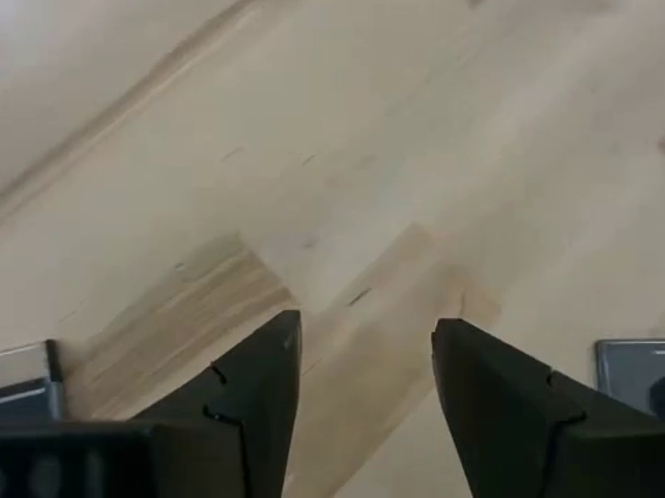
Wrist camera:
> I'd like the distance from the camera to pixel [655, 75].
18.6 cm
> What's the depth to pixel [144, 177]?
15.2 cm
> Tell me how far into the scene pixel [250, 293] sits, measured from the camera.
15.0 cm
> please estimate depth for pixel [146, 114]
15.6 cm
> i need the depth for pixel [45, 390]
13.5 cm
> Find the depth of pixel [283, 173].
15.9 cm
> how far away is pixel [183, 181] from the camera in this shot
15.4 cm
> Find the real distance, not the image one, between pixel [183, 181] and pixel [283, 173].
3.4 cm
